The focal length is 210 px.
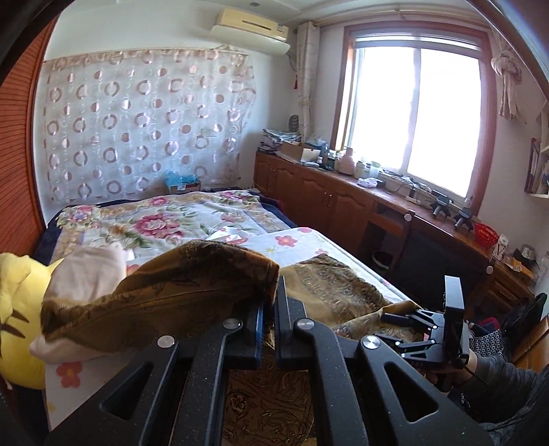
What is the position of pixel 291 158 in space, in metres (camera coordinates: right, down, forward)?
(0.205, -0.672, 1.868)

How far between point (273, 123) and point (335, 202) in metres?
1.297

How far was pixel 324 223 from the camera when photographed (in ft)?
5.432

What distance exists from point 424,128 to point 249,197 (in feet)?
4.990

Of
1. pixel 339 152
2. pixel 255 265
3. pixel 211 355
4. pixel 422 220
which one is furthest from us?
pixel 339 152

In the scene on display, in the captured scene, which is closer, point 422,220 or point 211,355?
point 211,355

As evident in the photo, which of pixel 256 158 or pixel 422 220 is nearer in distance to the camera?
pixel 422 220

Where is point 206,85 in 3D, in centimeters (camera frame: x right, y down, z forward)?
(-59.9, -137.7, 159.3)

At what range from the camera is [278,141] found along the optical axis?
1.964 m

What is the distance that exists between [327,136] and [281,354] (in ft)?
7.123

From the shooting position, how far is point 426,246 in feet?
2.214

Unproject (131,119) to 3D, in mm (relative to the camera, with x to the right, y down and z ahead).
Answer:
(-1210, -982, 1377)

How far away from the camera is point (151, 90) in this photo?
134.3 centimetres

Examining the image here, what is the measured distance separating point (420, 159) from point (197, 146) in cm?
200.3

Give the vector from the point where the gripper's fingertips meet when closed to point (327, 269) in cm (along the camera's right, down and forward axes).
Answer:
(11.8, 4.2, 28.8)

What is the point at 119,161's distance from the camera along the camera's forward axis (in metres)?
1.490

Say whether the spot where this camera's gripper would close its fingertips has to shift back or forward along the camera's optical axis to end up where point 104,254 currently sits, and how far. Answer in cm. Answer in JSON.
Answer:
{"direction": "forward", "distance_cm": 17.5}

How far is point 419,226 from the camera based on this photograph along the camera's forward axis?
672 mm

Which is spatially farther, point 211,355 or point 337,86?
point 337,86

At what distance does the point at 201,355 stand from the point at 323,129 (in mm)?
2232

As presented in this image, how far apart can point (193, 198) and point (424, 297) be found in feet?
4.741

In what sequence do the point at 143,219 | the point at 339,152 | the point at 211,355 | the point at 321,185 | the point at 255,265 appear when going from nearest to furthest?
the point at 211,355, the point at 255,265, the point at 143,219, the point at 321,185, the point at 339,152

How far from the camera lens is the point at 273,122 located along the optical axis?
220.1 cm

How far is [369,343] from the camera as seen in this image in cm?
6.8

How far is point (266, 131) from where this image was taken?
2.050 meters

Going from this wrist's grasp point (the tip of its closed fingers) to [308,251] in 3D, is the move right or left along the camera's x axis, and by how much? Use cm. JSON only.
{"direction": "right", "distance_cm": 9.7}

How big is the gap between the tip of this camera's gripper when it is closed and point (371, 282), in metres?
0.355
